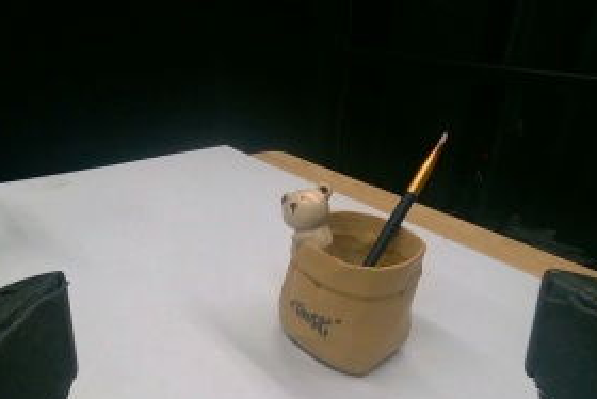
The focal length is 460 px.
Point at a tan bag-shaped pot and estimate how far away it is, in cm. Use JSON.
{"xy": [344, 299], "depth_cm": 25.7}
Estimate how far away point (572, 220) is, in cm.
190.4
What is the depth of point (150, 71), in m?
1.003
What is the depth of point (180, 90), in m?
1.080
